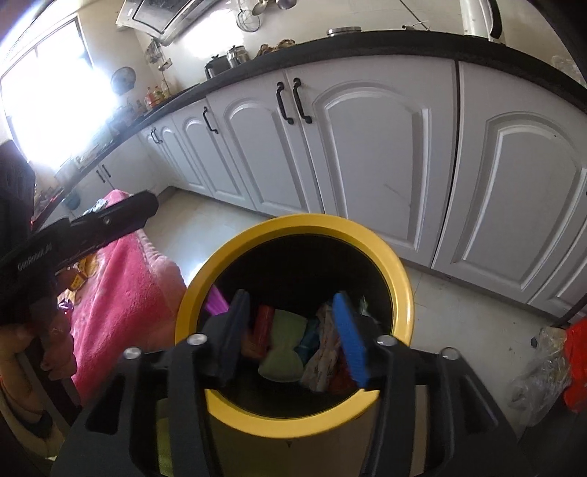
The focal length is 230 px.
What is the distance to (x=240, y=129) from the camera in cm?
70.7

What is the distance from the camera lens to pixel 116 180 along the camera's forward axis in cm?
136.2

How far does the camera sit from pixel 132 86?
4.723 ft

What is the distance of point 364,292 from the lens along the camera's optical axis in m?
0.29

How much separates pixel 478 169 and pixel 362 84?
29.6 cm

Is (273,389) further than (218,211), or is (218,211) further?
(218,211)

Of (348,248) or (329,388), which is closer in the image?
(348,248)

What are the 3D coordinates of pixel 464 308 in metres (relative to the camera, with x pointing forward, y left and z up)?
(0.555, -0.567, -0.219)

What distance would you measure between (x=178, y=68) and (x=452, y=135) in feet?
6.89

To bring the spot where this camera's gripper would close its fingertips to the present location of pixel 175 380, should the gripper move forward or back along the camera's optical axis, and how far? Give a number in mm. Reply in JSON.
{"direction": "back", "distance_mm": 77}

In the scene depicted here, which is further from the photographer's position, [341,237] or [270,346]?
[270,346]

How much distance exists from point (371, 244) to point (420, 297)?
0.55m

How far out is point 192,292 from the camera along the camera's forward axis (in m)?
0.28

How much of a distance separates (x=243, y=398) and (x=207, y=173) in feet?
3.75

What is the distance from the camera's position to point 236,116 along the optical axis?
2.173 feet

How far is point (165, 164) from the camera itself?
1449mm

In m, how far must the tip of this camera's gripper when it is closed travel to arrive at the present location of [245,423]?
0.13

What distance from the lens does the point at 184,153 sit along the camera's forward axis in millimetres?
1131

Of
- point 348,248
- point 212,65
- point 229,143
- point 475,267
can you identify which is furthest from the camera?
point 212,65

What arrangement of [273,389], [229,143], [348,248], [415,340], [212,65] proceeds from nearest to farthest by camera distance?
[348,248], [273,389], [415,340], [229,143], [212,65]

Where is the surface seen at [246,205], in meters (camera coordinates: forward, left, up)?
(1.115, 0.229, 0.181)

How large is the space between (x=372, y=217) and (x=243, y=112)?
1.729ft

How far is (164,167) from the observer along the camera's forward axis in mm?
1512

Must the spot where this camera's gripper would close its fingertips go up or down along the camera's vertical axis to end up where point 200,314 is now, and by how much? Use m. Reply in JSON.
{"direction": "down", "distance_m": 0.059}

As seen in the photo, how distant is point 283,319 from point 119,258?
12.01 inches

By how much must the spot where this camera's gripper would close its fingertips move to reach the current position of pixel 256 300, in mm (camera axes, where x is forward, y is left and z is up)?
(231, 58, -60)

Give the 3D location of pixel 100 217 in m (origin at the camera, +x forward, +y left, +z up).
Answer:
(0.095, 0.111, 0.014)
